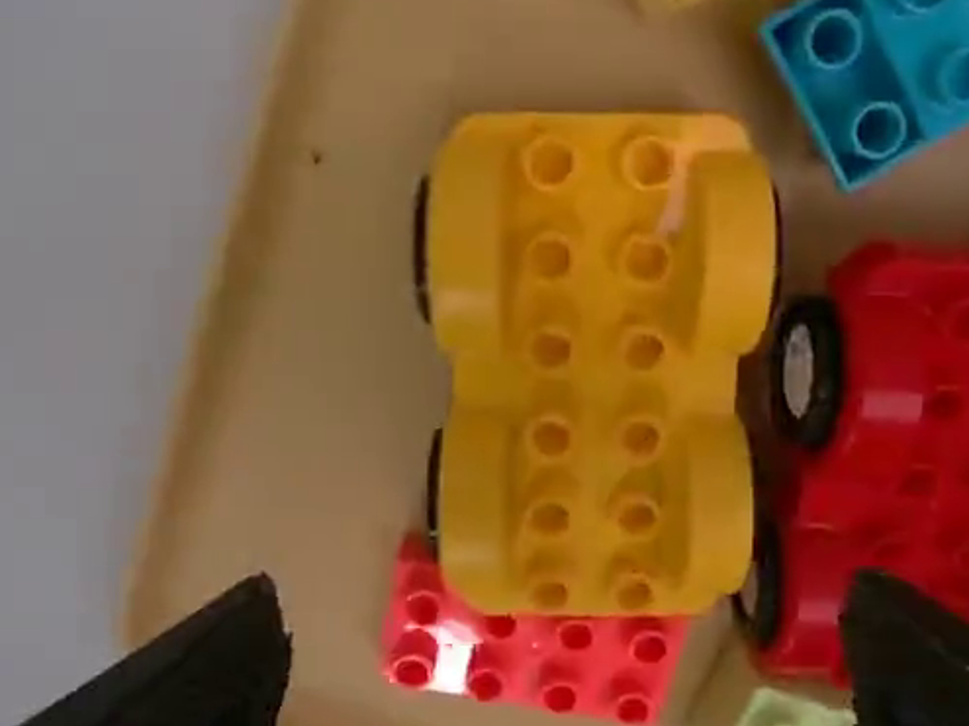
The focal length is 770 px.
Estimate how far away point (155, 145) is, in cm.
14.9
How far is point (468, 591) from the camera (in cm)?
14.3
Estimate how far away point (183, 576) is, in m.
0.173
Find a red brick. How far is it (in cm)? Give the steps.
Pixel: (537, 654)
Opposite edges: (391, 608), (671, 689)
Size in pixels = √((671 - 391)² + (689 - 608)²) = 291 px
Actual size ≈ 6.5 cm
Depth = focal length × actual size / size in pixels = 770 × 6.5 / 291 = 17.2 cm
